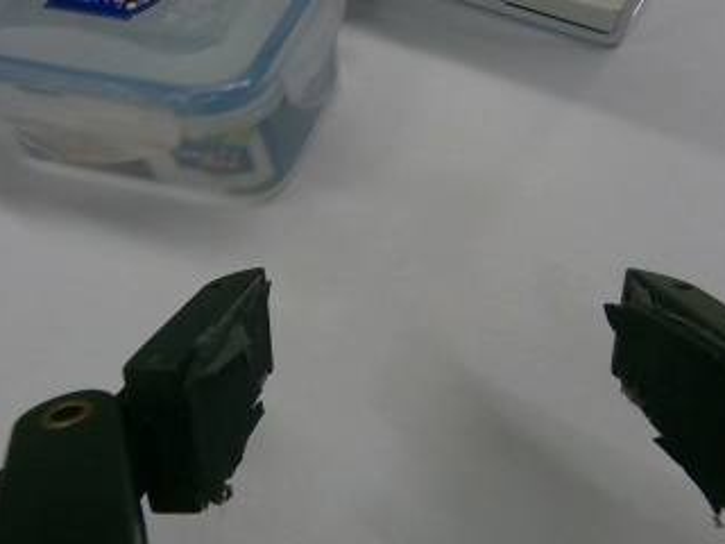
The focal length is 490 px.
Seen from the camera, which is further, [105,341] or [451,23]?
[451,23]

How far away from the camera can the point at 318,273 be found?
0.532 ft

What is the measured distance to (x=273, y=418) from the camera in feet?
0.454

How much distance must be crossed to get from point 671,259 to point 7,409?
20.6cm

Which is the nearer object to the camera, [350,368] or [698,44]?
[350,368]

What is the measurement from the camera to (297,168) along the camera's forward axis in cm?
18.6

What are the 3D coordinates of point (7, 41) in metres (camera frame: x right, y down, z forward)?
(-0.104, -0.067, 0.152)

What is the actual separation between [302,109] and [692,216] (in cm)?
14.1

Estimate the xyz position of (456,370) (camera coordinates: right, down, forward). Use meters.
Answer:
(0.027, 0.029, 0.141)

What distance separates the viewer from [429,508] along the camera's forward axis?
12.3 cm

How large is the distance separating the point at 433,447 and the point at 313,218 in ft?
0.283

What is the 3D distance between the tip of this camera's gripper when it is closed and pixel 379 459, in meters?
0.049

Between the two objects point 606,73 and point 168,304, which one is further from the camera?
point 606,73

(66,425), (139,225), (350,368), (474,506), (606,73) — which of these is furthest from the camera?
(606,73)

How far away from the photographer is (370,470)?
129mm

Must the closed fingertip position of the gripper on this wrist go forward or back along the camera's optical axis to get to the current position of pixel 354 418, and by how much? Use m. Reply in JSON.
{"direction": "forward", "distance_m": 0.025}

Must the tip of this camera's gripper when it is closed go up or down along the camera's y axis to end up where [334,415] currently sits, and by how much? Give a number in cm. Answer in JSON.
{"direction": "down", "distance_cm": 3.3}

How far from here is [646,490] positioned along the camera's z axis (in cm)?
12.0

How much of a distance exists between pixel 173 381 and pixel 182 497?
0.018 meters

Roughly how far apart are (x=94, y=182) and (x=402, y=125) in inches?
4.64

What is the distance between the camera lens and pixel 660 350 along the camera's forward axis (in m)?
0.079

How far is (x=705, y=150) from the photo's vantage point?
0.579ft

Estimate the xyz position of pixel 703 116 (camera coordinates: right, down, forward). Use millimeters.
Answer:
(136, -62, 186)

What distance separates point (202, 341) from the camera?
0.238 ft

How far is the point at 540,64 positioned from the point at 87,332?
201 millimetres

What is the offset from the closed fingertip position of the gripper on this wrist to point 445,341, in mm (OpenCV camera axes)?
(7, 14, 35)

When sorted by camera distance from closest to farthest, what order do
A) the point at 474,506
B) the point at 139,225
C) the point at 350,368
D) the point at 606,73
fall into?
the point at 474,506 < the point at 350,368 < the point at 139,225 < the point at 606,73
